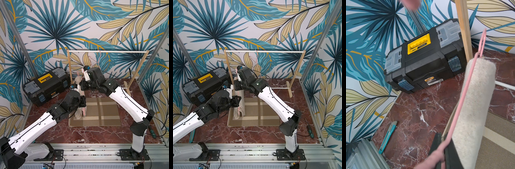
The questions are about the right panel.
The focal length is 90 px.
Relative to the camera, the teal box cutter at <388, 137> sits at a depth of 533 millimetres.
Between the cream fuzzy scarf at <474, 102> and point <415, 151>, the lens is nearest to the cream fuzzy scarf at <474, 102>.
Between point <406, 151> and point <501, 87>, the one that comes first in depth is point <501, 87>.
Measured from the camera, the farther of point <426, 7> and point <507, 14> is point <426, 7>.
